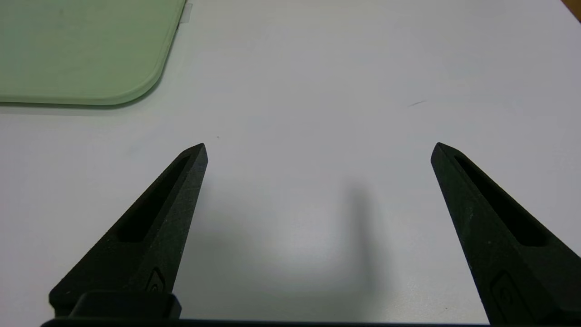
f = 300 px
Which one is deeper in the image, the surface at (327,86) or the surface at (64,227)?

the surface at (327,86)

What depth would a depth sensor at the camera report for the surface at (46,277)? Roughly is fine.

15 cm

i need the depth for the surface at (84,85)
Roughly is fine.

22 cm

Figure out whether the surface at (120,237) or the surface at (434,299) is nearer the camera.

the surface at (120,237)

